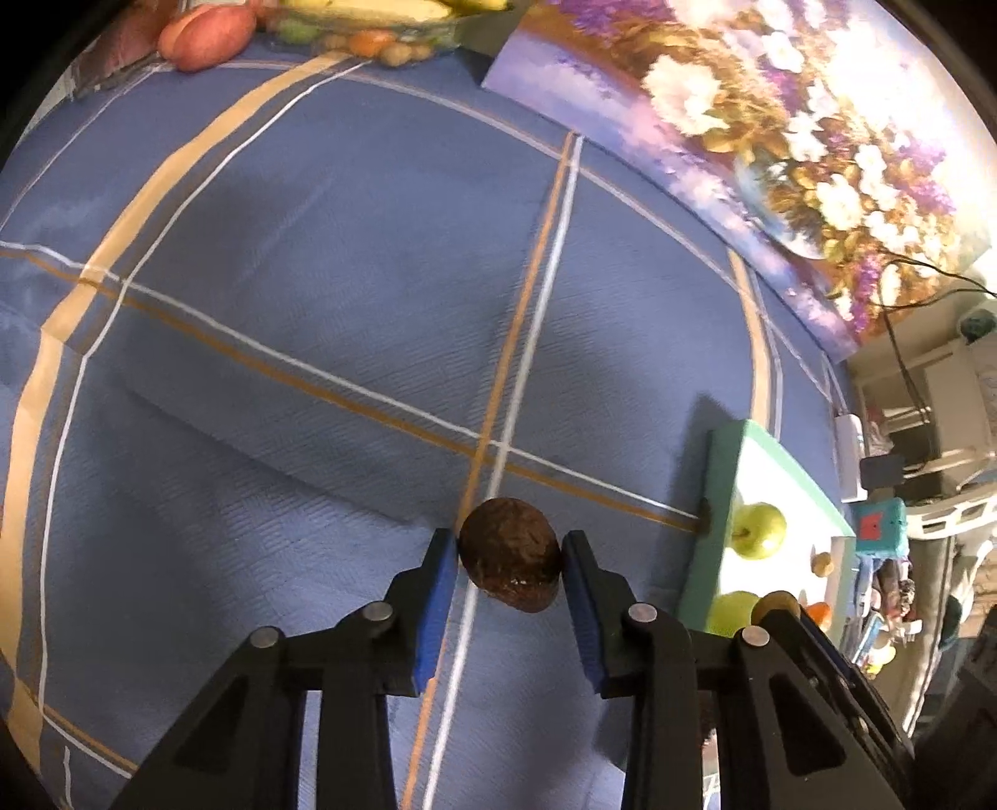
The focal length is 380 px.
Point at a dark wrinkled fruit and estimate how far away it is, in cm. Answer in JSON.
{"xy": [506, 544], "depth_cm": 11.0}
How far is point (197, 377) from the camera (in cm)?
11.3
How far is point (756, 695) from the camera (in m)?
0.05
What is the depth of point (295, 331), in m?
0.13
